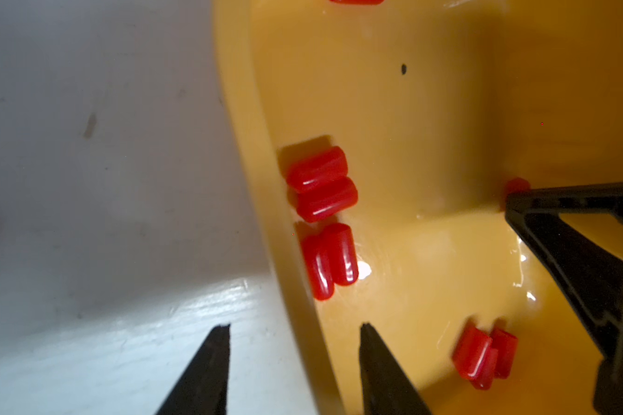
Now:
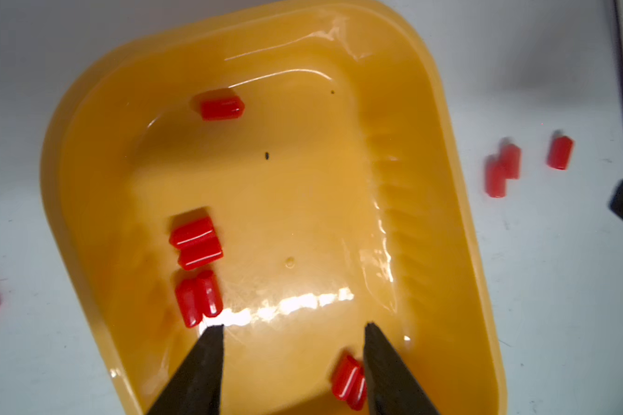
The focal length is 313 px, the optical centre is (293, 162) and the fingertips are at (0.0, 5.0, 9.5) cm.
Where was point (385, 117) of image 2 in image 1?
[541, 33]
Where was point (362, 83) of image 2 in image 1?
out of view
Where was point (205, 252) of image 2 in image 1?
[333, 198]
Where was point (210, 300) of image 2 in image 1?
[347, 265]
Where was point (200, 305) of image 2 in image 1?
[333, 271]
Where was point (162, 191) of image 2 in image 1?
[276, 103]
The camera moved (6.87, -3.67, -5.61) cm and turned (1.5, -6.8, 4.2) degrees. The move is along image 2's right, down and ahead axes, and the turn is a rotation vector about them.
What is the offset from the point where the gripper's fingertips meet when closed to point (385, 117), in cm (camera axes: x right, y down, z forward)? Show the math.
Same point in image 1: (541, 33)
Lens distortion: small
With the camera's turn undone = (541, 33) rotated by (-1.5, 6.8, -4.2) degrees = (593, 8)
Parallax in x = 593 − 385 = 208 px
Pixels from centre = 593 − 293 = 300 px
Depth = (focal length × move right − pixels from centre × move ahead) / parallax = (313 × 6.87 − 300 × (-5.61)) / 208 = (2150.31 − (-1683)) / 208 = 3833.31 / 208 = 18.4 cm
Right of the camera = (x − centre x) × depth / focal length = (385 − 293) × 18.4 / 313 = 5.4 cm
Down from the camera = (y − centre y) × depth / focal length = (117 − 162) × 18.4 / 313 = -2.6 cm
Offset = (right, down, depth) − fingertips = (5.4, -2.6, 18.4) − (0.0, 5.0, 9.5) = (5.4, -7.6, 8.9) cm
Between the fingers? no
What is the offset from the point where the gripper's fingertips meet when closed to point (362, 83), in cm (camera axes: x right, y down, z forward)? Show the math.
Same point in image 1: out of view, so can't triangulate
Estimated depth ≈ 18.2 cm
Right of the camera ≈ 4.0 cm
Down from the camera ≈ -4.3 cm
Offset = (right, down, depth) − fingertips = (4.0, -4.3, 18.2) − (0.0, 5.0, 9.5) = (4.0, -9.3, 8.7) cm
Between the fingers? no
